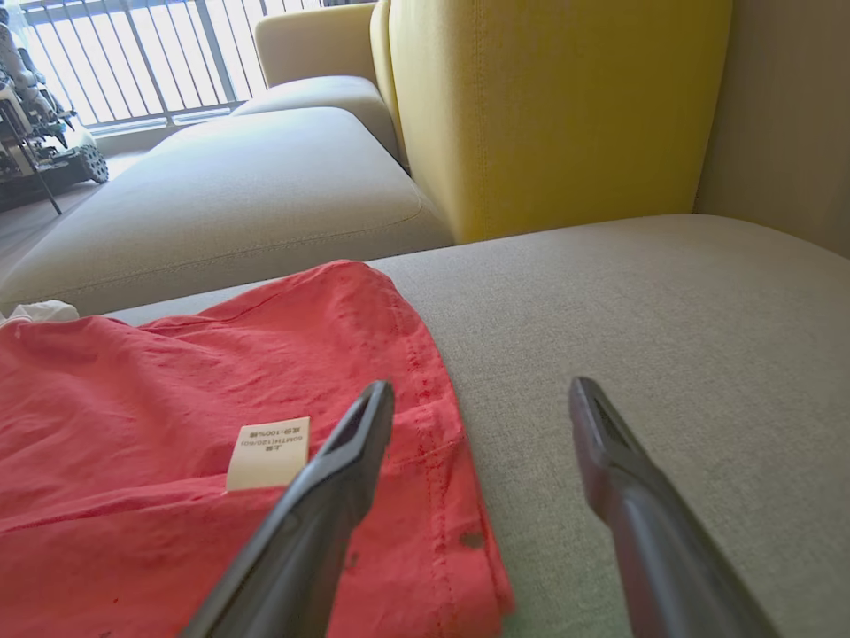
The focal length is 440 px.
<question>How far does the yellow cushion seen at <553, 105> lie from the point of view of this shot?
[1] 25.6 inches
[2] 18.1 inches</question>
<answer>[2] 18.1 inches</answer>
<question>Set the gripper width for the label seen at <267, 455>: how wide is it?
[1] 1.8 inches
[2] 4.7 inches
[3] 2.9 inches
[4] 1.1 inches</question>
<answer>[4] 1.1 inches</answer>
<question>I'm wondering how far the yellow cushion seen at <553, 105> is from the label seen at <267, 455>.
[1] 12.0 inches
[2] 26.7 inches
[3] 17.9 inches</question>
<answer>[3] 17.9 inches</answer>
